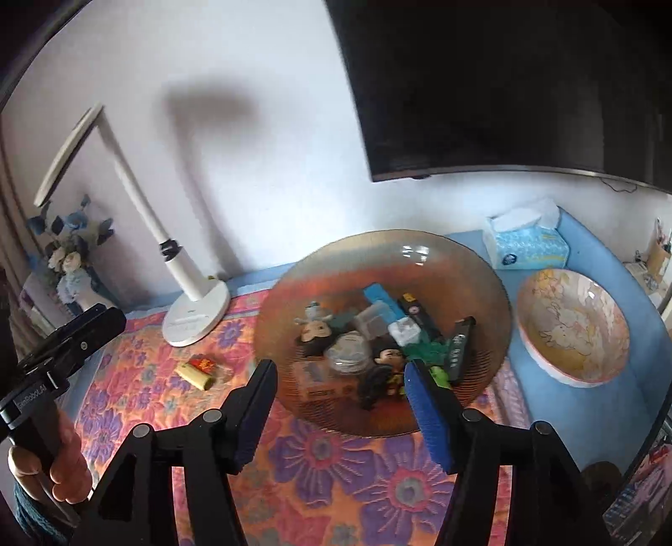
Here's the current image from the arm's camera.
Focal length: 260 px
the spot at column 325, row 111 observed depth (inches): 12.1
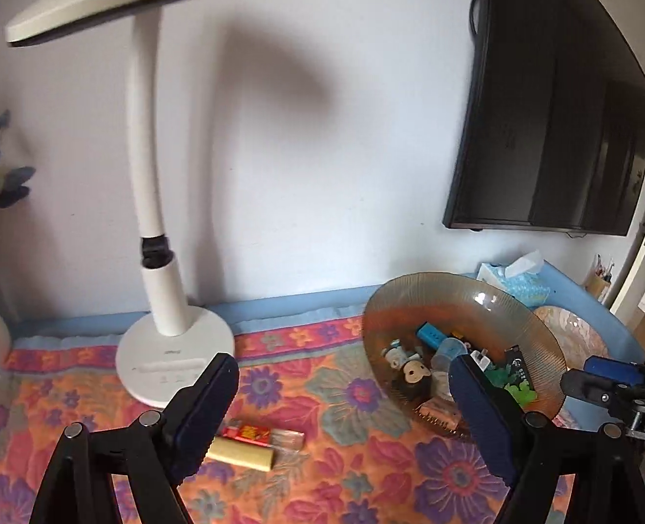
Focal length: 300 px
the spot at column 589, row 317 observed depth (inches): 15.8
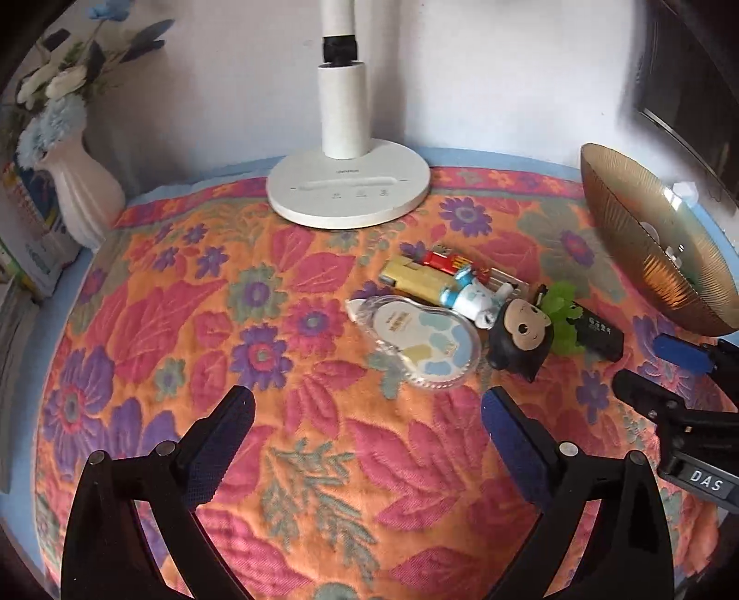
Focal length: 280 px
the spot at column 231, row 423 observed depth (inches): 3.3
